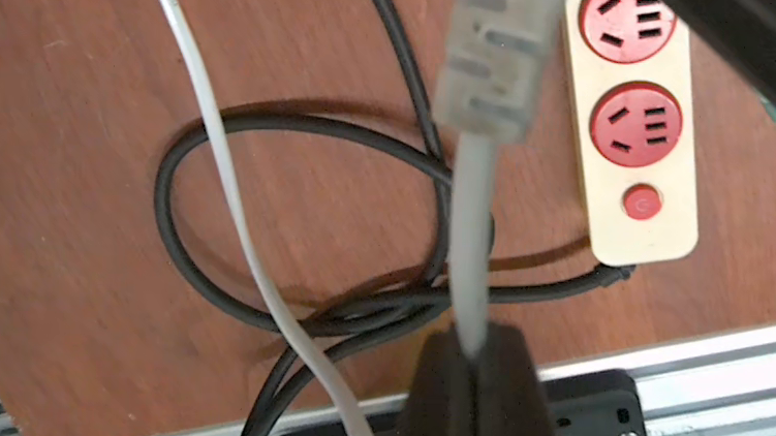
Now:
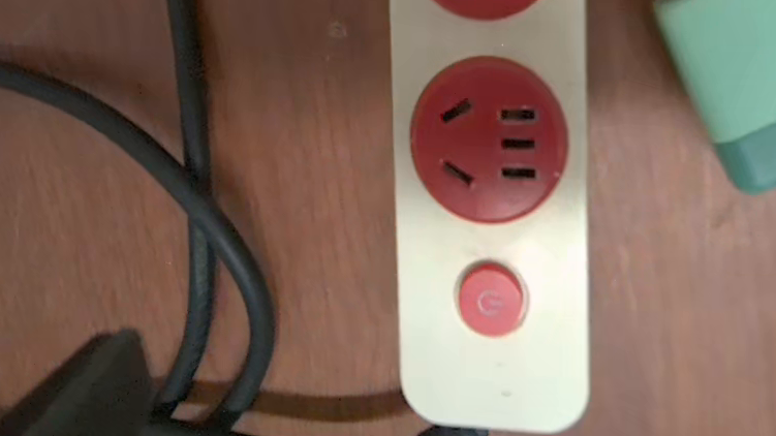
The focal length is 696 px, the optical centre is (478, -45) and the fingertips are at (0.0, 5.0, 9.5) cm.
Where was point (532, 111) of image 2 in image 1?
[663, 107]
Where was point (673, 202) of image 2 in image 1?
[738, 133]
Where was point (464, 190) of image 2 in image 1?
[624, 153]
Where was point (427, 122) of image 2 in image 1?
[599, 122]
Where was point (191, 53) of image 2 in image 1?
[418, 86]
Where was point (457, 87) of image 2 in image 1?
[616, 101]
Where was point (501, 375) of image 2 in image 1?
[649, 236]
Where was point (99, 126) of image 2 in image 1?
[360, 140]
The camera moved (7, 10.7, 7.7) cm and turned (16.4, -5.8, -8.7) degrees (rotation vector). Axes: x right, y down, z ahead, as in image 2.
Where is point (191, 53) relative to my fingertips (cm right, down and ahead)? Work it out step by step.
In image 1: (418, 86)
Lens distortion: small
With the camera's turn undone = (418, 86) rotated by (-16.4, 5.8, 8.7) degrees = (449, 302)
Shift in x = 449 − 191 = 258 px
Pixels from centre = 449 − 478 = -29 px
Depth = (focal length × move right − pixels from centre × move ahead) / shift = (696 × 7 − (-29) × 7.7) / 258 = (4872 − (-223.3)) / 258 = 5095.3 / 258 = 19.7 cm
Right of the camera ≈ -8.1 cm
Down from the camera ≈ 2.6 cm
Offset = (right, down, depth) − fingertips = (-8.1, 2.6, 19.7) − (0.0, 5.0, 9.5) = (-8.1, -2.4, 10.2) cm
Between the fingers? no
